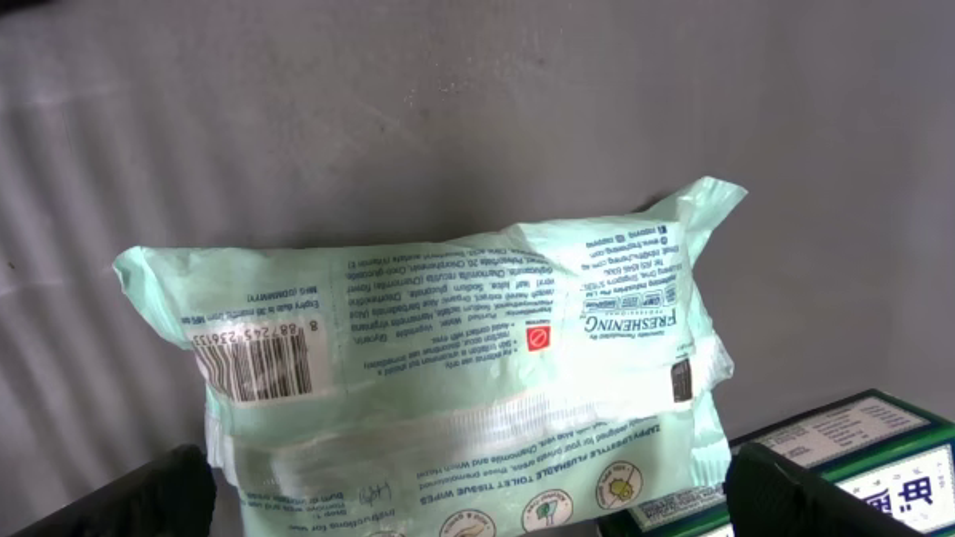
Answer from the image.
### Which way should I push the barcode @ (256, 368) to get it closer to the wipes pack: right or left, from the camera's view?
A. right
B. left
A

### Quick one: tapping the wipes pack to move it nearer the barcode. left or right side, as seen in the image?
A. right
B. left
A

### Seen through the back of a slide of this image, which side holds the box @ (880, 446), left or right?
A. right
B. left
B

